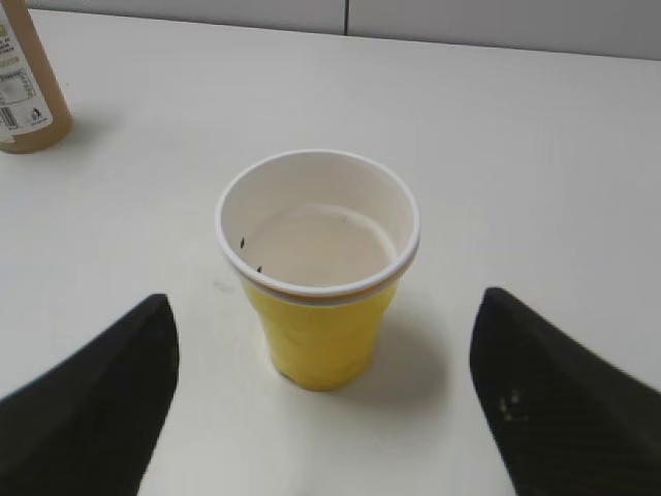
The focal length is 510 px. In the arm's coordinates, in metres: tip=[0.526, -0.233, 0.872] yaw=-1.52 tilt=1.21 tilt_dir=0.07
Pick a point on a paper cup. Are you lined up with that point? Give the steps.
Paper cup: at (317, 226)
Where the gripper would land, going straight down: (336, 480)
Gap right in the image ≈ -0.004 m
Gap up in the image ≈ 0.078 m
Image right, in the arm's axes = (cos(yaw), sin(yaw)) = (cos(-1.52), sin(-1.52)) = (0.051, -0.999)
Image up, in the arm's axes = (-sin(yaw), cos(yaw)) = (0.999, 0.051)
Move = gap right · image right + gap up · image up = -0.004 · (0.051, -0.999) + 0.078 · (0.999, 0.051) = (0.078, 0.008) m
Target = tip + move = (0.526, -0.233) + (0.078, 0.008) = (0.604, -0.225) m
Distance to move = √(0.078² + 0.008²) = 0.078 m
Lined up (within 0.02 m)? 0.078 ≥ 0.02, so no
